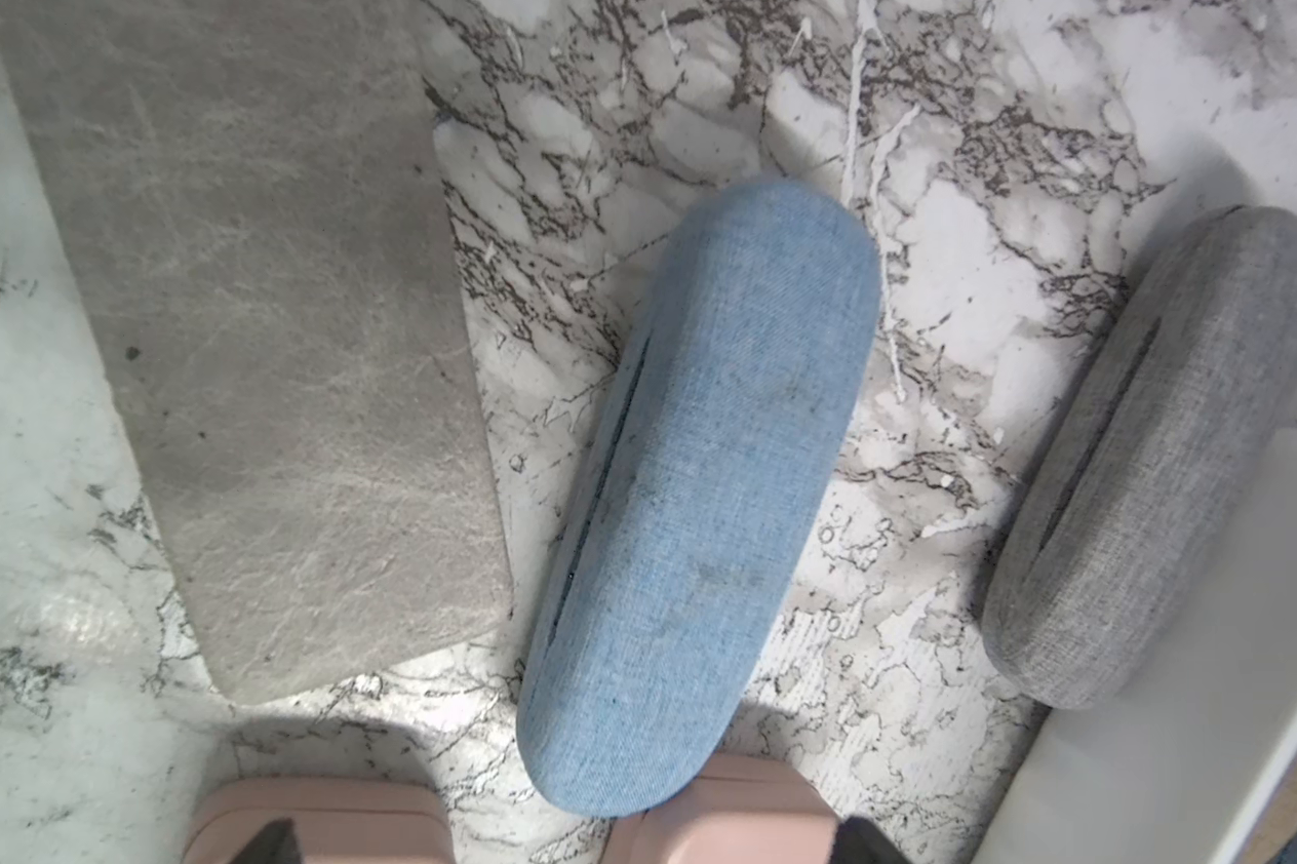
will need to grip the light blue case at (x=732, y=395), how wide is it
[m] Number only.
0.060
